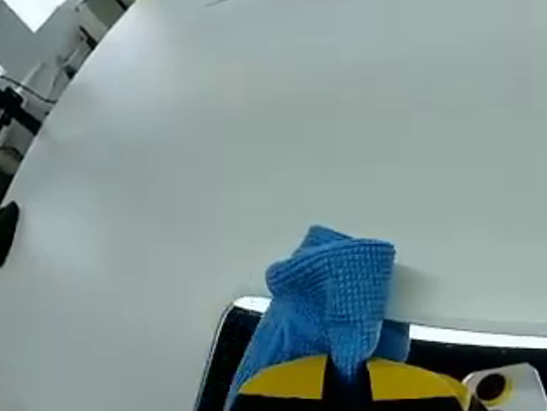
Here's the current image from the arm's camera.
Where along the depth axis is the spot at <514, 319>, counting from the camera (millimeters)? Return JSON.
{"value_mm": 104}
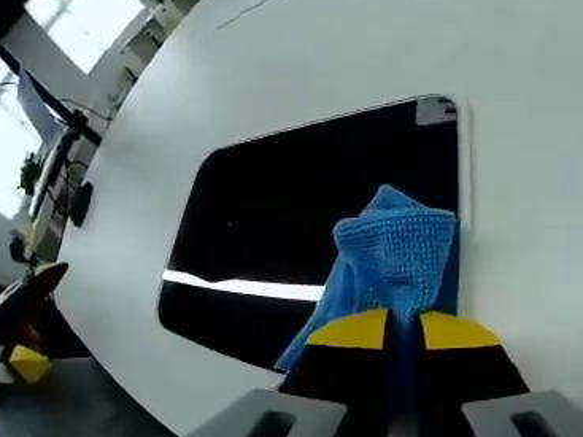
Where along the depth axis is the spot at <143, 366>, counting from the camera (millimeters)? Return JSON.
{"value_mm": 254}
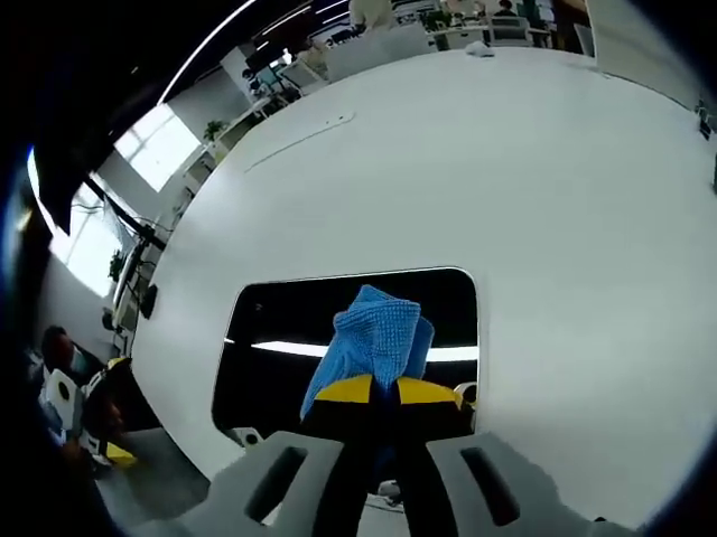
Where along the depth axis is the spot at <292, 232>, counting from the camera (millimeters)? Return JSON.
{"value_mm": 253}
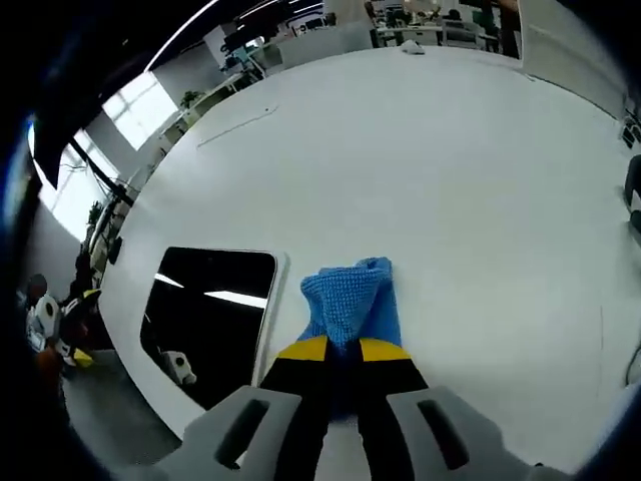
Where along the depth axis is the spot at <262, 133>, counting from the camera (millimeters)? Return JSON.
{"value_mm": 336}
